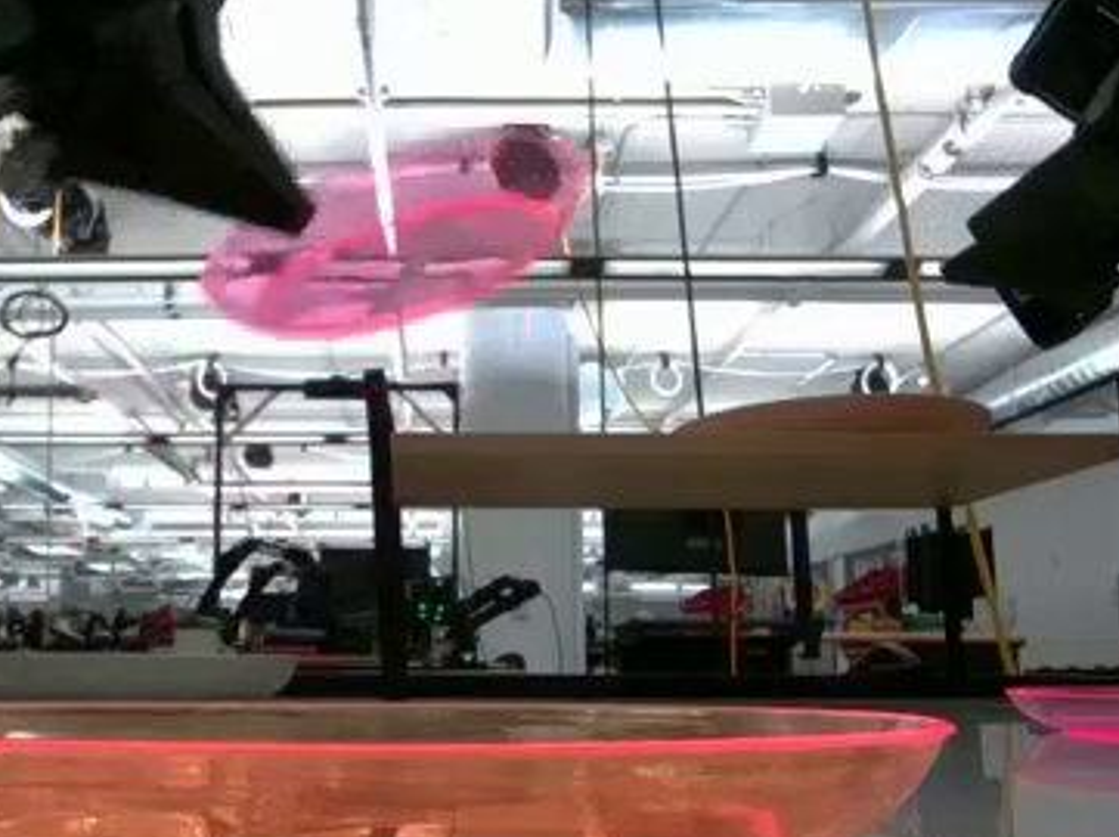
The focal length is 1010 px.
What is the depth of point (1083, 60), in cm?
40.3
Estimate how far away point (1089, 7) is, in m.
0.388
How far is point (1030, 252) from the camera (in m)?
0.393
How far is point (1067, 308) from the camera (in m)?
0.457
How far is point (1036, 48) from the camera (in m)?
0.414
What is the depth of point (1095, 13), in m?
0.388
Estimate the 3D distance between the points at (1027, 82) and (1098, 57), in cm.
3.1
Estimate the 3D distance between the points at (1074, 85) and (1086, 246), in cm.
7.3
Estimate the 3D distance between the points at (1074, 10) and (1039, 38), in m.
0.018
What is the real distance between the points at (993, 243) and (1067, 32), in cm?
9.2
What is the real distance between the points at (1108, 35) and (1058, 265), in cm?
9.0
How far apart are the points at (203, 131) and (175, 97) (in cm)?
1.3
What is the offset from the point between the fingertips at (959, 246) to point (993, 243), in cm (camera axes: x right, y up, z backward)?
2.1, 0.6, -1.5
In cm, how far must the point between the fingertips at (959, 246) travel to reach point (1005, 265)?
2.7
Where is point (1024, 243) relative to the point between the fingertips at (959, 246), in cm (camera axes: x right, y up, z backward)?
3.4, 0.6, -1.7
